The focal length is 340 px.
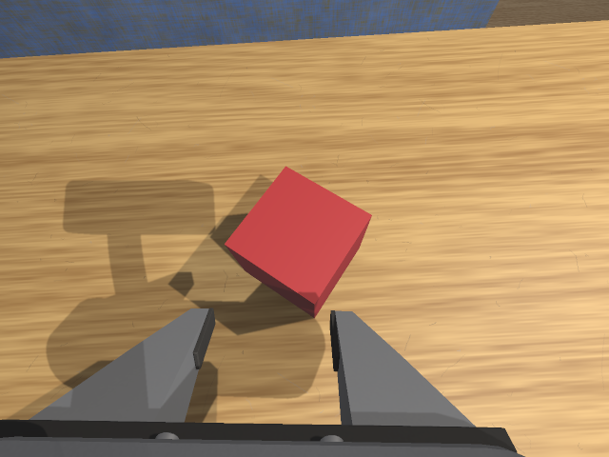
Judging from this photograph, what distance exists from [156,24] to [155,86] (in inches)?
17.27

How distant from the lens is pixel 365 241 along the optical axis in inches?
8.46

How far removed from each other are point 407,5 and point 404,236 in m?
0.557

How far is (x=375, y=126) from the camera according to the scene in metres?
0.247

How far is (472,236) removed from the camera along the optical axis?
21.4 centimetres

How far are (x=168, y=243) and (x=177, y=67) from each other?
0.499 feet

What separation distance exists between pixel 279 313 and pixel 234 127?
0.141 metres

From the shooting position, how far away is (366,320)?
197mm

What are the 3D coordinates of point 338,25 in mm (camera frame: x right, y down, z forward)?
(62, -372, 618)

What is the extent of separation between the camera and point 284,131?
0.248 meters

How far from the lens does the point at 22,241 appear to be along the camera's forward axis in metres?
0.222

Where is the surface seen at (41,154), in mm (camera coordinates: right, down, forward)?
(-192, -54, 246)

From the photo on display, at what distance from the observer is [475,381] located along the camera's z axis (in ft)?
0.602

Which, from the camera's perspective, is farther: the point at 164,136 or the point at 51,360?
the point at 164,136

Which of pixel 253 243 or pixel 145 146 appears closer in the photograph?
pixel 253 243

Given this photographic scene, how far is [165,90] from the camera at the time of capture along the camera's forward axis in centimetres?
26.5

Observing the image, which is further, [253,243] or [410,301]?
[410,301]
